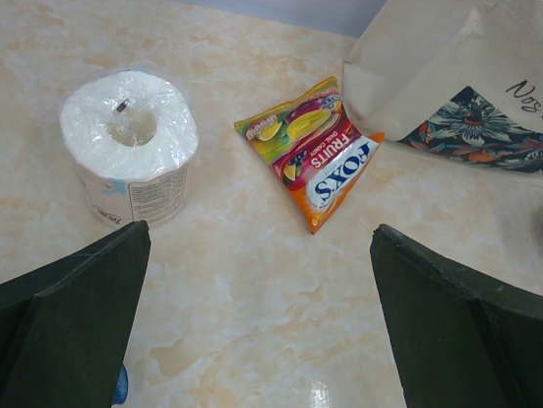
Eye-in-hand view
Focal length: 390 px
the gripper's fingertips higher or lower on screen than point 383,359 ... Higher.
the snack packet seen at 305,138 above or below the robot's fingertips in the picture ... Above.
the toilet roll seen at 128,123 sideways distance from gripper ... Left: 0.102 metres.
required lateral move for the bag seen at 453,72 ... Right.
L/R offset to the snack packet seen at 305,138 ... Right: 0.051 metres.
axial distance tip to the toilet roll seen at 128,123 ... 0.149 metres.
